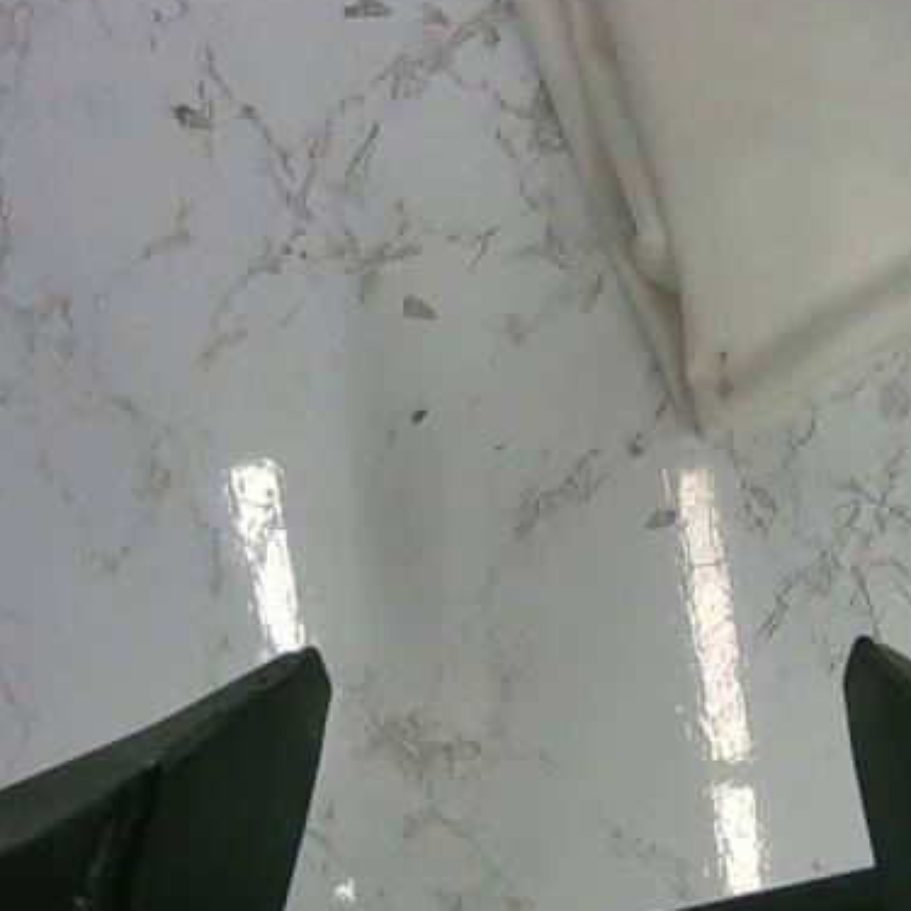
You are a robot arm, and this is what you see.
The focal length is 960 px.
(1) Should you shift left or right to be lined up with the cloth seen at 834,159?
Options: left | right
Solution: right
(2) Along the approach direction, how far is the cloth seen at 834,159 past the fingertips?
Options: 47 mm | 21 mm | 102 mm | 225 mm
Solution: 225 mm
